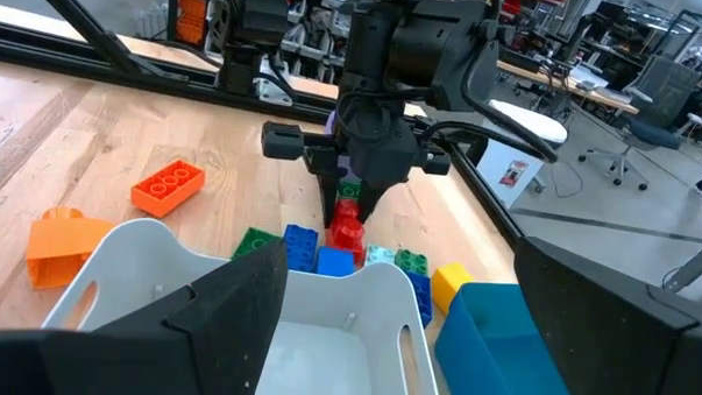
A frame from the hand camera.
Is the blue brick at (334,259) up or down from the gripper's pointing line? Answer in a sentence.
In the gripper's frame, pointing straight at the blue brick at (334,259) requires the gripper to move down.
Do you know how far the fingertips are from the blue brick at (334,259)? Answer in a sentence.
Right now, the blue brick at (334,259) is 8.9 inches from the gripper tips.
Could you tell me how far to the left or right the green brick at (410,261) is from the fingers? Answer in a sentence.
The lateral shift required before the jaws line up with the green brick at (410,261) is 1.4 inches to the right.
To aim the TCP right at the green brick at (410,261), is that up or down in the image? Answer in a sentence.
Per the wrist feed, pointing the jaws at the green brick at (410,261) needs a move down.
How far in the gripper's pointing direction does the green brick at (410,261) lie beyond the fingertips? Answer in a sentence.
The gripper's remaining advance to be level with the green brick at (410,261) is 9.0 inches.
